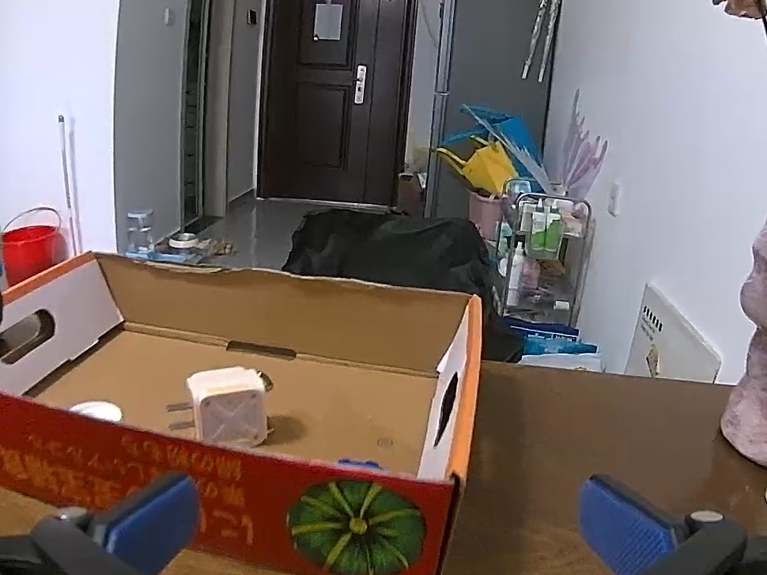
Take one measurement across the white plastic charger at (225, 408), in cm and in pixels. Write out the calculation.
Real size ≈ 4.3 cm
Edge pixels: (192, 413), (265, 404)
Size in pixels = √((265 − 192)² + (413 − 404)²) = 74 px
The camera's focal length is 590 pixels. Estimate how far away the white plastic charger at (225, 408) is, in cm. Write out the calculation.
Distance from the camera = focal length × real size ÷ size in pixels = 590 × 4.3 ÷ 74 = 34.3 cm
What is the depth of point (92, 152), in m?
2.366
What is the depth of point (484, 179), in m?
2.447
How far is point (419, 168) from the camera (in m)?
4.349
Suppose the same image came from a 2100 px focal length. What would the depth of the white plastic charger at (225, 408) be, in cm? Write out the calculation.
Distance from the camera = focal length × real size ÷ size in pixels = 2100 × 4.3 ÷ 74 = 122.0 cm
